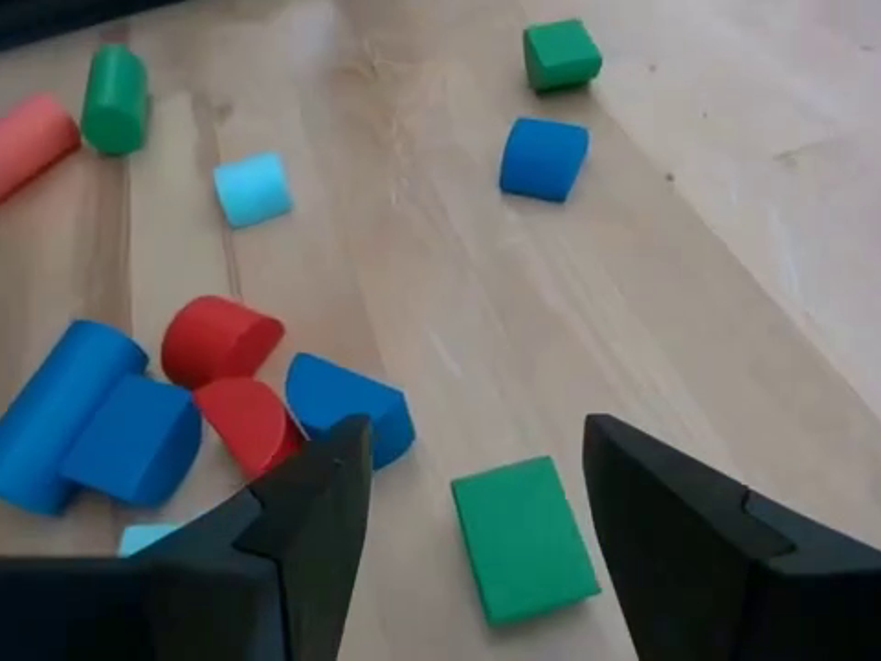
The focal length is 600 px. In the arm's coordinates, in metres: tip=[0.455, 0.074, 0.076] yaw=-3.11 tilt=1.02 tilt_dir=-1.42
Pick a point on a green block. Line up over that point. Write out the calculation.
Green block: pixel (524, 538)
Spot straight below the gripper: (503, 538)
Offset right in the image ≈ 0.006 m
Offset up in the image ≈ 0.000 m
Image right, in the arm's axes = (cos(yaw), sin(yaw)) = (cos(-3.11), sin(-3.11)) = (-1.000, -0.032)
Image up, in the arm's axes = (-sin(yaw), cos(yaw)) = (0.032, -1.000)
Move = offset right * image right + offset up * image up = 0.006 * (-1.000, -0.032) + 0.000 * (0.032, -1.000) = (-0.006, 0.000) m
Goal = tip + move = (0.455, 0.074) + (-0.006, 0.000) = (0.449, 0.074) m
Distance to move = sqrt((-0.006)^2 + 0.000^2) = 0.006 m
Lined up already (within 0.02 m)? 0.006 < 0.02, so yes
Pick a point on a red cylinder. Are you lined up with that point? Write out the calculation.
Red cylinder: pixel (6, 149)
Spot straight below the gripper: (503, 538)
Offset right in the image ≈ -0.231 m
Offset up in the image ≈ 0.202 m
Image right, in the arm's axes = (cos(yaw), sin(yaw)) = (cos(-3.11), sin(-3.11)) = (-1.000, -0.032)
Image up, in the arm's axes = (-sin(yaw), cos(yaw)) = (0.032, -1.000)
Move = offset right * image right + offset up * image up = -0.231 * (-1.000, -0.032) + 0.202 * (0.032, -1.000) = (0.237, -0.195) m
Goal = tip + move = (0.455, 0.074) + (0.237, -0.195) = (0.692, -0.121) m
Distance to move = sqrt(0.237^2 + (-0.195)^2) = 0.307 m
Lined up (within 0.02 m)? 0.307 >= 0.02, so no
